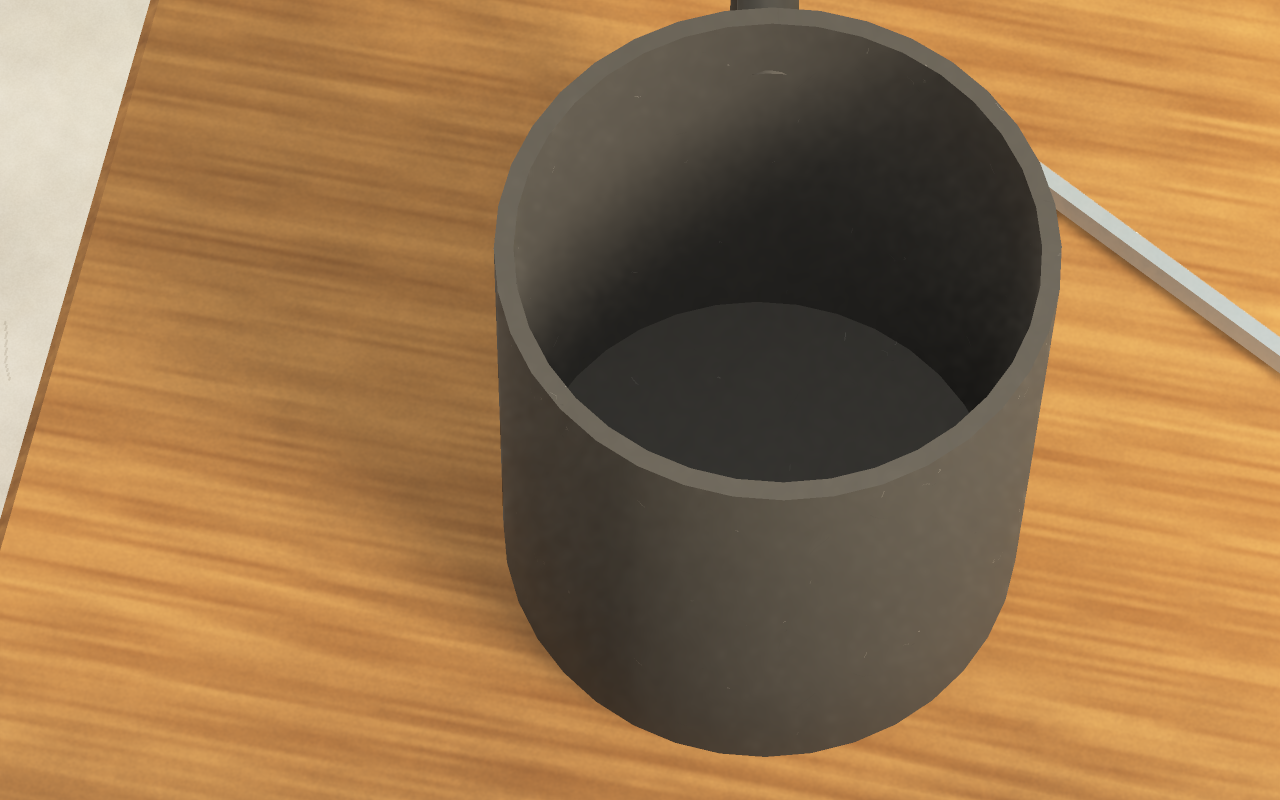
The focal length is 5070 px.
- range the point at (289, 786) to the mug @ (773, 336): 115 millimeters
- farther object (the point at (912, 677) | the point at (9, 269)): the point at (9, 269)
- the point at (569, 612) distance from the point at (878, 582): 60 millimeters
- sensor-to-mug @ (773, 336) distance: 868 millimeters
